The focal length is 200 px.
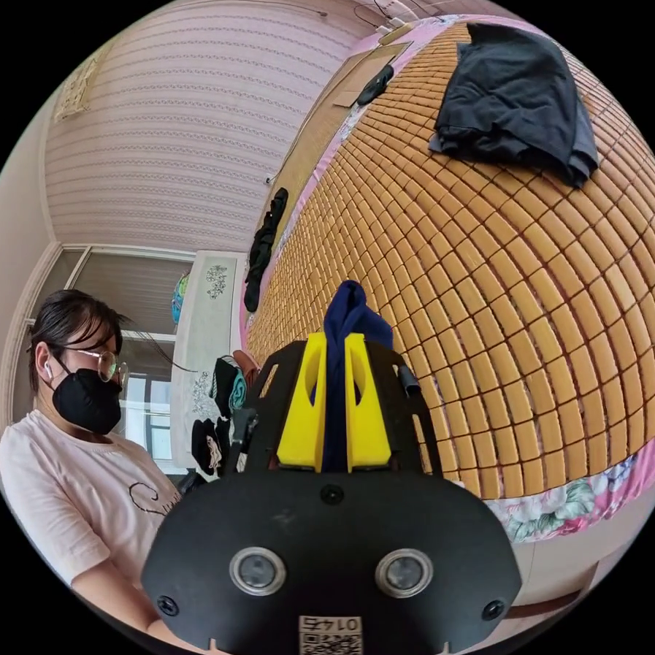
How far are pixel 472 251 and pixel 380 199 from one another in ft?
0.69

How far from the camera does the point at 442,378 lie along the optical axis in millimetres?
201

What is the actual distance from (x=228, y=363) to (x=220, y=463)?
508 mm

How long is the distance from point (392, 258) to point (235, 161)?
1623 millimetres

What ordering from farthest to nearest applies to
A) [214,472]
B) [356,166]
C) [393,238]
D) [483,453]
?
[214,472]
[356,166]
[393,238]
[483,453]

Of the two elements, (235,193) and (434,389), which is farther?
(235,193)

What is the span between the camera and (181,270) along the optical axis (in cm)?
181.3

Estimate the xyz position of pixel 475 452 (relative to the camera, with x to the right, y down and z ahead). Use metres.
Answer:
(0.151, 0.126, 0.150)

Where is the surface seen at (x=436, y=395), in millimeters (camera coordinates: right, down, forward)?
(123, 76, 203)

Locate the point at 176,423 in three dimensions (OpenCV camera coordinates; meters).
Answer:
(-0.985, 0.613, 1.023)

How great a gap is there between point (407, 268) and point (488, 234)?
0.12m

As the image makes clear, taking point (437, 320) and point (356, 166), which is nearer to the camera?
point (437, 320)

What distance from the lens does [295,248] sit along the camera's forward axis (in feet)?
2.24

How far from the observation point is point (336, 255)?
0.43 meters

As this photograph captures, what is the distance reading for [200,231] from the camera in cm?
156.5

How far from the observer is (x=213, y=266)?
168.3 cm

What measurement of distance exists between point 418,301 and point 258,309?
38.82 inches

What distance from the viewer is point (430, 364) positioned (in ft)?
0.71

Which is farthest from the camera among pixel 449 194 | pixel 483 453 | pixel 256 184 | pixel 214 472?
pixel 256 184

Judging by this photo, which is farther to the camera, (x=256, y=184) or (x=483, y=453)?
(x=256, y=184)

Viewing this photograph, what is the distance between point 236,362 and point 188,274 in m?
1.34

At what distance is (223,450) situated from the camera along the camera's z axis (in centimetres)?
82.0

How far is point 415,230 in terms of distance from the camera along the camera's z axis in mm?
251
